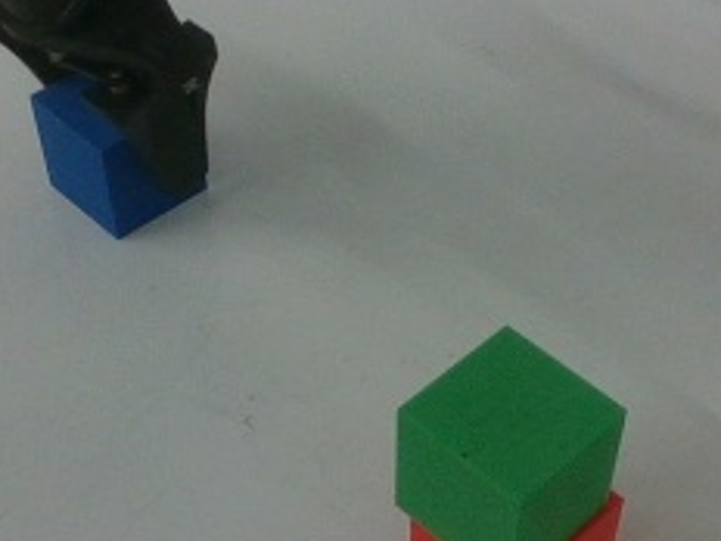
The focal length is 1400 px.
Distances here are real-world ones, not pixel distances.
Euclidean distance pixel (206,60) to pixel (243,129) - 0.104 m.
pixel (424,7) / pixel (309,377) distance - 0.262 m.
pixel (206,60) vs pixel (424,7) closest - Pixel (206,60).
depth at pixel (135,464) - 0.526 m.
